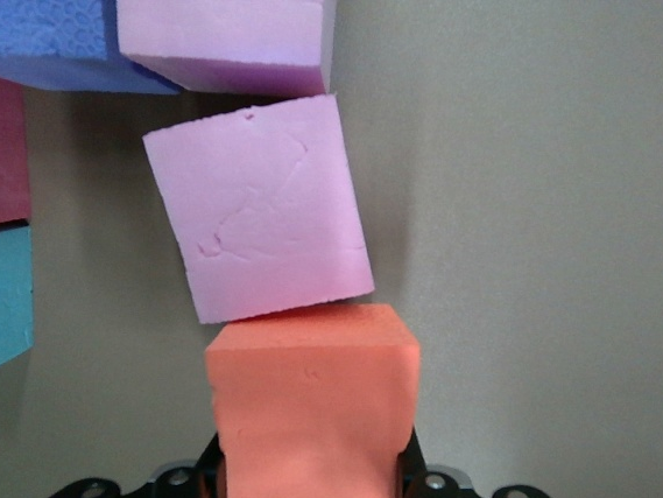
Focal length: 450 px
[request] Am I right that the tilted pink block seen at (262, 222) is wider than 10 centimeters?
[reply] no
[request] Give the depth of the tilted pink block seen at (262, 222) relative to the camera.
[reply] approx. 14.0 centimeters
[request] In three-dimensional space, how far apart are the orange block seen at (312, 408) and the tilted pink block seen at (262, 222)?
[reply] approx. 5.8 centimeters
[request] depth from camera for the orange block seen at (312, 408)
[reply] approx. 12.4 centimeters
